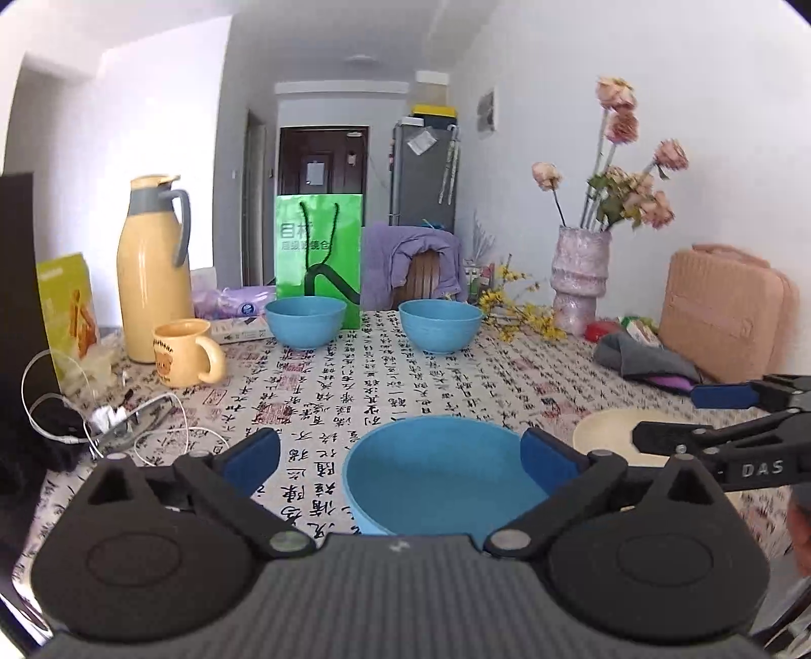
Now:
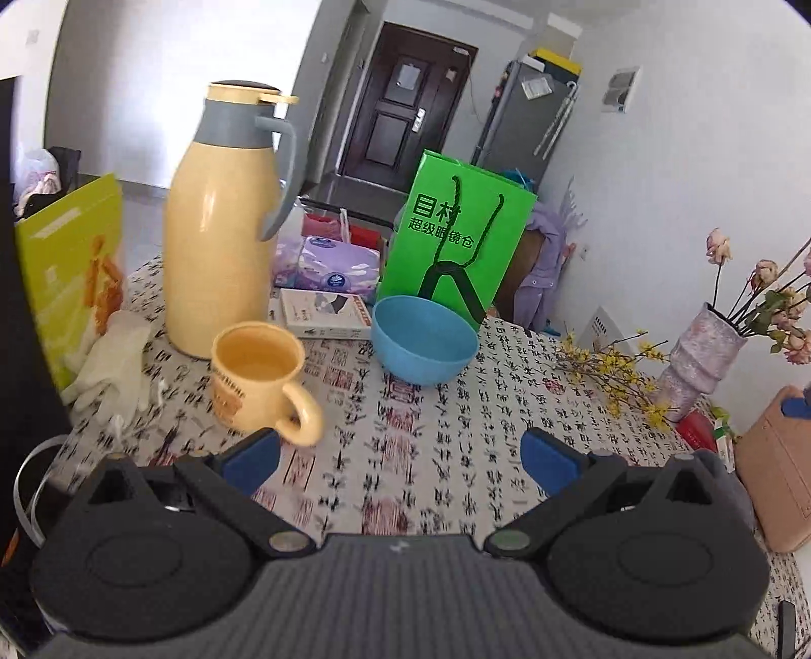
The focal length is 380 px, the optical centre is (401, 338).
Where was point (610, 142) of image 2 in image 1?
[492, 162]
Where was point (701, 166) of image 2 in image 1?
[561, 140]
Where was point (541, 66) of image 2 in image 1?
[421, 121]
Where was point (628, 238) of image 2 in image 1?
[529, 233]
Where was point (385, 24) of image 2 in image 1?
[282, 130]
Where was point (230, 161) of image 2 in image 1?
[149, 221]
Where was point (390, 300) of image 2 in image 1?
[280, 300]
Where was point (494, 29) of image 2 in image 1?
[377, 104]
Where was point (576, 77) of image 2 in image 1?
[454, 120]
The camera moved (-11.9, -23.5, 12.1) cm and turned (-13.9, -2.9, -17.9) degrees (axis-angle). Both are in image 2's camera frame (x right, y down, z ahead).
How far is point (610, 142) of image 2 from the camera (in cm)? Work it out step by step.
In image 1: (492, 162)
Lens distortion: too large to triangulate
Depth by eye: about 174.4 cm
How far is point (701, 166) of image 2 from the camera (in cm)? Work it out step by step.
In image 1: (561, 140)
Lens distortion: too large to triangulate
Depth by eye: about 101.1 cm
